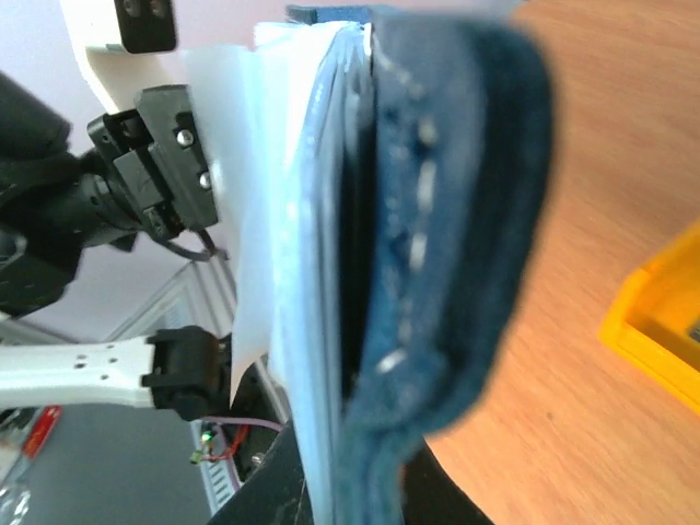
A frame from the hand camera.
Which is at less depth: the spot at column 168, row 338 or the spot at column 107, row 63?
a. the spot at column 168, row 338
b. the spot at column 107, row 63
Answer: b. the spot at column 107, row 63
Compared to the spot at column 640, row 335, how much farther from the lens is the spot at column 77, row 356?
a. 0.091 metres
b. 0.141 metres
c. 0.058 metres
Answer: a. 0.091 metres
Work out whether the spot at column 637, row 251 or the spot at column 200, row 43 is the more distant one.
a. the spot at column 200, row 43
b. the spot at column 637, row 251
Answer: a. the spot at column 200, row 43
What is the depth value of the spot at column 273, row 417?
a. 0.519 metres
b. 0.208 metres
c. 0.329 metres
Answer: a. 0.519 metres
